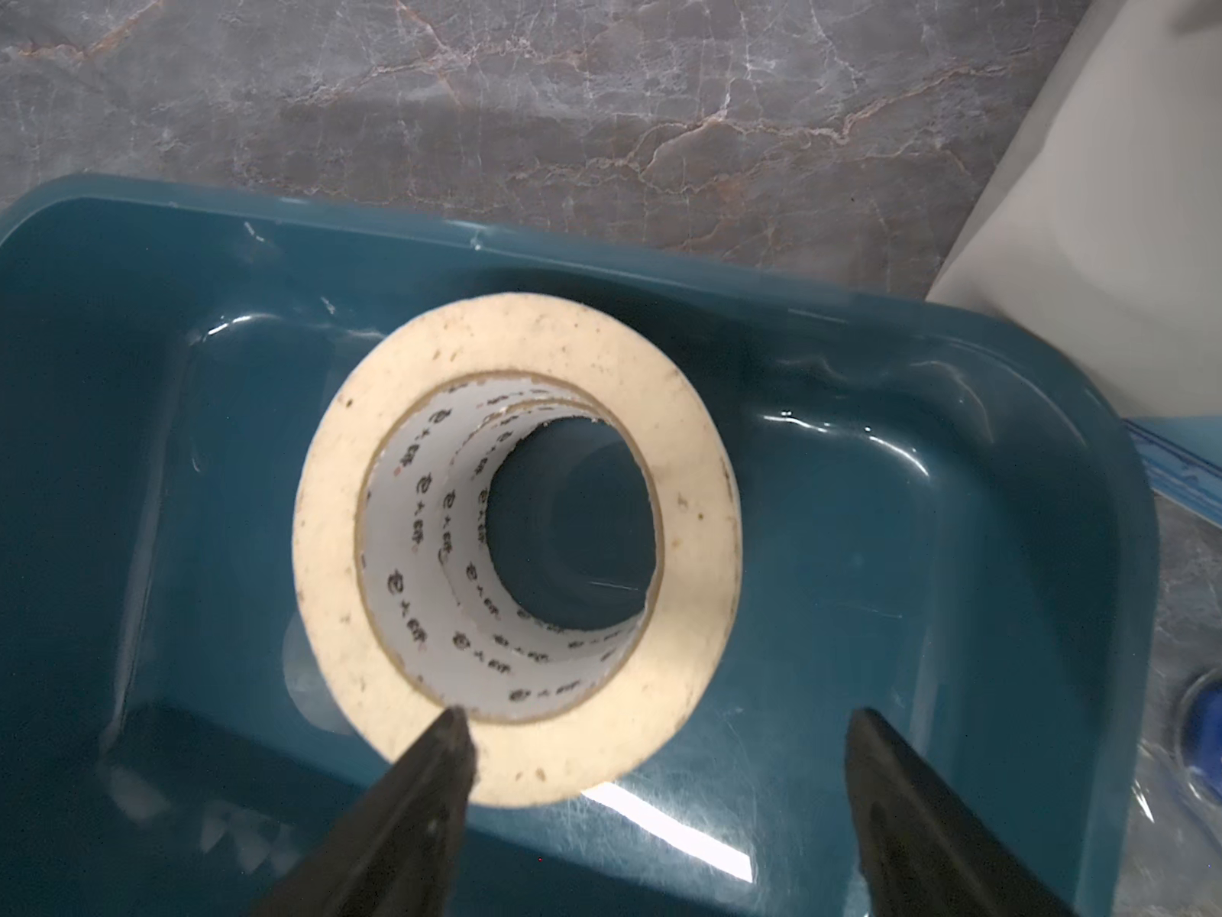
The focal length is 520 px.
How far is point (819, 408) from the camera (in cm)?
18.4
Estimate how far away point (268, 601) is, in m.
0.225
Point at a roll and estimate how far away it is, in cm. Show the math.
Pixel: (424, 638)
Edges: (310, 445), (722, 648)
Size in pixels = √((722 − 310)² + (648 − 445)²) = 459 px
Real size ≈ 11.8 cm
Depth = focal length × real size ÷ size in pixels = 520 × 11.8 ÷ 459 = 13.4 cm
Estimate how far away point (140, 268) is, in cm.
18.9
